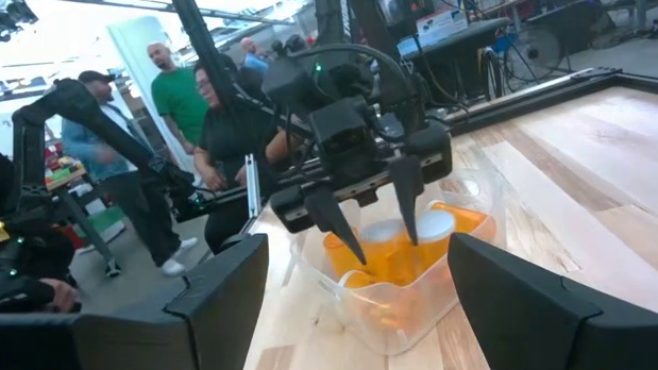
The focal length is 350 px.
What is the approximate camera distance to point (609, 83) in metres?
0.640

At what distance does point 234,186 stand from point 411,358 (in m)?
0.701

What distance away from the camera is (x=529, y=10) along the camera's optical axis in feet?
12.053

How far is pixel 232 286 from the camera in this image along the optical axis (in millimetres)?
76

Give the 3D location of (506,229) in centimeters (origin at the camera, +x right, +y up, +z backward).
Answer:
(19.8, -4.9, -38.4)

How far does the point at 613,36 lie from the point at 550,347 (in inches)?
191.01

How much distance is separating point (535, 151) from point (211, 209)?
722mm

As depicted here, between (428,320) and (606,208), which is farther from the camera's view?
(606,208)

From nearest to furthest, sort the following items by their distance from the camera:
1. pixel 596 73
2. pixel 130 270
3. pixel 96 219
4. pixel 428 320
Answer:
1. pixel 428 320
2. pixel 596 73
3. pixel 130 270
4. pixel 96 219

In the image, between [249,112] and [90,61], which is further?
[90,61]

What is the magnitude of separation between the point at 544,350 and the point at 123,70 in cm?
436.7

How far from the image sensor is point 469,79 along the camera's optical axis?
124.6 centimetres

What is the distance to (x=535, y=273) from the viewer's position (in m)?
0.076

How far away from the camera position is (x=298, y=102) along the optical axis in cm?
33.8

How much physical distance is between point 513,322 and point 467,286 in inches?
0.78

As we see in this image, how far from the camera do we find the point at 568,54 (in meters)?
3.616

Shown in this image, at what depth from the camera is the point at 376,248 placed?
31.2 cm

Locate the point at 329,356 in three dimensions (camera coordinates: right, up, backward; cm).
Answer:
(0.0, -15.7, -31.3)

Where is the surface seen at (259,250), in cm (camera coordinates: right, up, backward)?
(-1.9, -1.8, -9.5)

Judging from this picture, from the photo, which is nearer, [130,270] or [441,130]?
[441,130]

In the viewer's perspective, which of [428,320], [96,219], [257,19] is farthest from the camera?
[257,19]

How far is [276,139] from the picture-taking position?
0.807 m

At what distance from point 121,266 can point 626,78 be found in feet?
11.952
